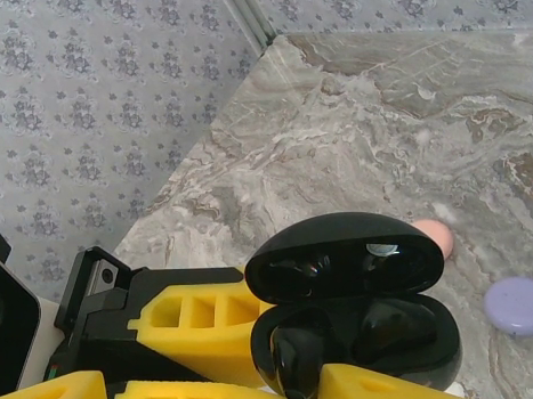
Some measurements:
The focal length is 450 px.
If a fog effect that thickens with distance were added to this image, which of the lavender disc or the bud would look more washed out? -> the lavender disc
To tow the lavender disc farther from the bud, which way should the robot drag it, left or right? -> right
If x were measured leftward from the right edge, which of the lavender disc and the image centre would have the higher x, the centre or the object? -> the centre
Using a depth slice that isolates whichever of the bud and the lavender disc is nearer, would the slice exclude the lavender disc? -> yes
